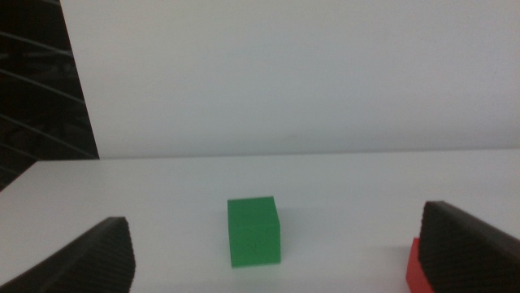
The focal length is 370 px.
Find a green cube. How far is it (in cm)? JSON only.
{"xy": [253, 222], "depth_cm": 34.7}
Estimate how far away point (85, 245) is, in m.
0.10
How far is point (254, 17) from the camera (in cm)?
54.7
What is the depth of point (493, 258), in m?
0.08
